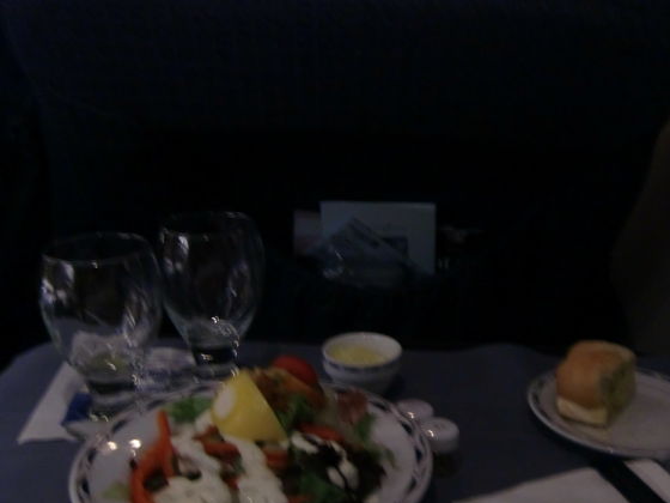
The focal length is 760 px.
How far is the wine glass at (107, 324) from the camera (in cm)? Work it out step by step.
Edge pixels: (90, 233), (108, 417)
Actual span: about 13.2 cm
Span in pixels = sqrt((108 - 90)^2 + (417 - 233)^2) = 185 px
Distance from the camera = focal length * actual span / span in pixels = 760 * 13.2 / 185 = 54.2 cm
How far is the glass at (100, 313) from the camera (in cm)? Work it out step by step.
Edge pixels: (90, 233), (108, 417)
Actual span: about 13.2 cm
Span in pixels = sqrt((108 - 90)^2 + (417 - 233)^2) = 185 px
Distance from the camera = focal length * actual span / span in pixels = 760 * 13.2 / 185 = 54.2 cm
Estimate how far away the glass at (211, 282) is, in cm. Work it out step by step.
Edge pixels: (203, 211), (217, 374)
Actual span: about 13.0 cm
Span in pixels = sqrt((217 - 203)^2 + (374 - 211)^2) = 164 px
Distance from the camera = focal length * actual span / span in pixels = 760 * 13.0 / 164 = 60.2 cm
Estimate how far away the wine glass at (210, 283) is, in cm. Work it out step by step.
Edge pixels: (208, 211), (220, 375)
Actual span: about 13.1 cm
Span in pixels = sqrt((220 - 208)^2 + (375 - 211)^2) = 164 px
Distance from the camera = focal length * actual span / span in pixels = 760 * 13.1 / 164 = 60.7 cm
